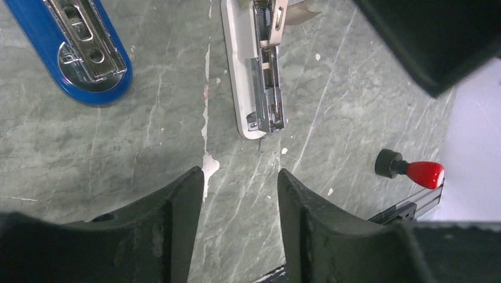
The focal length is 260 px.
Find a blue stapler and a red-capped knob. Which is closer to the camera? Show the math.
Blue stapler: at (67, 26), depth ≈ 10.1 cm
Red-capped knob: at (425, 171), depth ≈ 32.4 cm
Compare the depths: 10.1 < 32.4
Answer: blue stapler
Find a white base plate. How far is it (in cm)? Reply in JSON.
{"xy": [237, 17], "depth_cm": 16.4}
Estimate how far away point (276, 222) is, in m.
0.259
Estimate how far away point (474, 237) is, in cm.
3.3
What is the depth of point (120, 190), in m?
0.157
